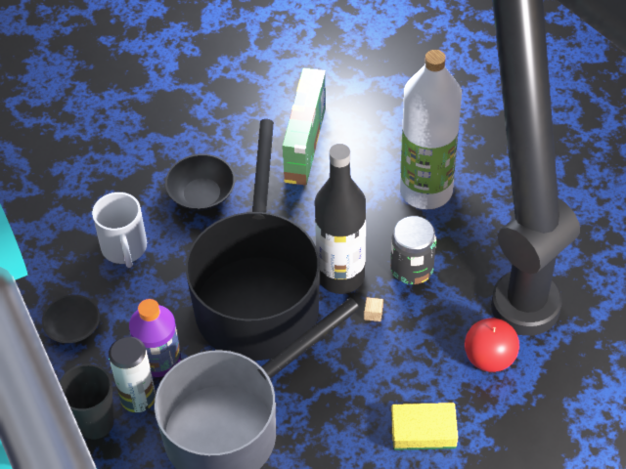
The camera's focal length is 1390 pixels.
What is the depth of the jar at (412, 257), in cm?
226.1
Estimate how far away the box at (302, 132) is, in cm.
236.9
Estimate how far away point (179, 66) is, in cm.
248.1
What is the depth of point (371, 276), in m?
2.200
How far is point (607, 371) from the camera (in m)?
2.086
